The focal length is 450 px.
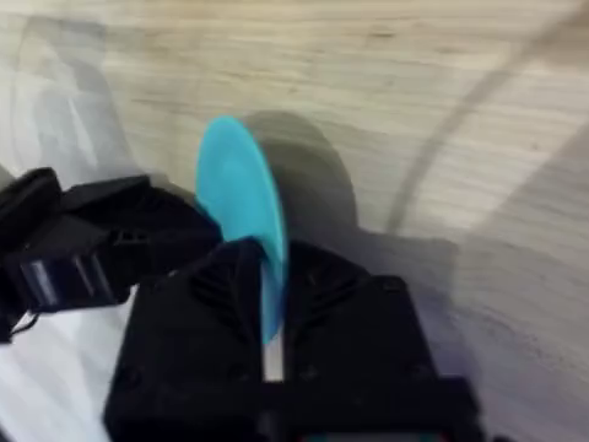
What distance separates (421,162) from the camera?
0.194 metres

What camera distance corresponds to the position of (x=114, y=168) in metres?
0.319

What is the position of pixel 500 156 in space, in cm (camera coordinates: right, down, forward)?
(7.9, -2.5, 17.7)

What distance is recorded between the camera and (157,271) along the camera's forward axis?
0.763 ft

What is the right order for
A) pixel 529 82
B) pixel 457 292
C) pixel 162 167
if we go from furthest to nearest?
pixel 162 167, pixel 457 292, pixel 529 82

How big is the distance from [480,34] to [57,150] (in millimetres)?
327

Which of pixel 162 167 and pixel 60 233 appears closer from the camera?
pixel 60 233

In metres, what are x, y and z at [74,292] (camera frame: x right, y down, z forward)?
(-0.110, 0.036, 0.217)

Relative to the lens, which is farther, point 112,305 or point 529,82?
point 112,305

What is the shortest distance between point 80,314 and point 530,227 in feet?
1.180

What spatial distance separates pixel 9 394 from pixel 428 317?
0.541 meters

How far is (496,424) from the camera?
0.197m

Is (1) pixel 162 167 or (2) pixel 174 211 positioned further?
(1) pixel 162 167

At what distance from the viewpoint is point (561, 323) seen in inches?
6.93

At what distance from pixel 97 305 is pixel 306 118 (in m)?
0.140

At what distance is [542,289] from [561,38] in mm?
91

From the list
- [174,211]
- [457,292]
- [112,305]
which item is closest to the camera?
[457,292]

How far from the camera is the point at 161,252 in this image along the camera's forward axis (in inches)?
9.04

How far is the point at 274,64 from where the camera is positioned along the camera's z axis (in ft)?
0.744

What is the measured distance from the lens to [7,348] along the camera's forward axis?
1.639ft

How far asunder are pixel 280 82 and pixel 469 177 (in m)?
0.103

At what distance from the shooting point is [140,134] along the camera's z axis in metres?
0.296

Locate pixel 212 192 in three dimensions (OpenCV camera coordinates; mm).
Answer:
(-46, -16, 252)
